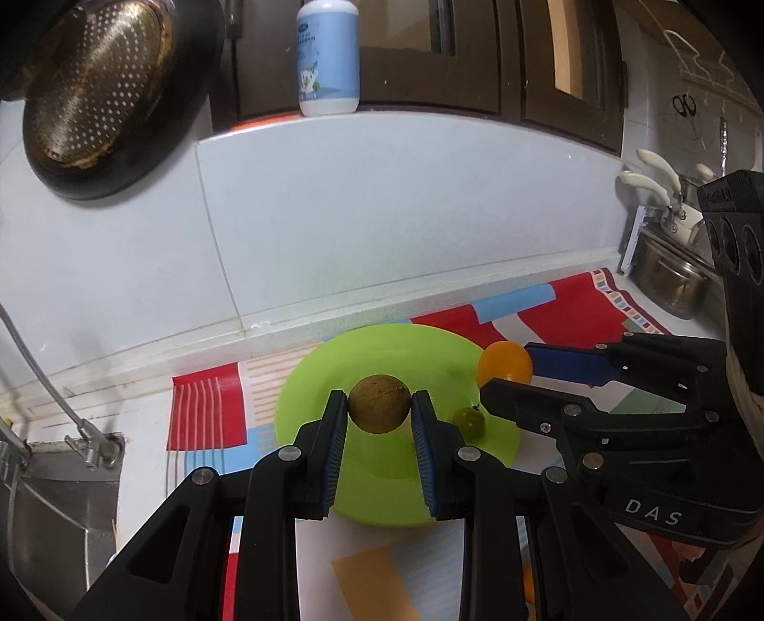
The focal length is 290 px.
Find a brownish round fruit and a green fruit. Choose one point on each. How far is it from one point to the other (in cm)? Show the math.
Brownish round fruit: pixel (380, 400), depth ≈ 11.0 cm
Green fruit: pixel (471, 421), depth ≈ 21.8 cm
Offset in the image plane ≈ 8.8 cm
Depth offset = 21.8 − 11.0 = 10.8 cm
Straight-line distance = √(offset in the image plane² + depth offset²) = √(8.8² + 10.8²) = 13.9 cm
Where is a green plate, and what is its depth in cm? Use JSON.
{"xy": [377, 488], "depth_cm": 19.4}
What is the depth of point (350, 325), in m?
0.33
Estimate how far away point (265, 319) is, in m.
0.30
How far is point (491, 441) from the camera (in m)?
0.22
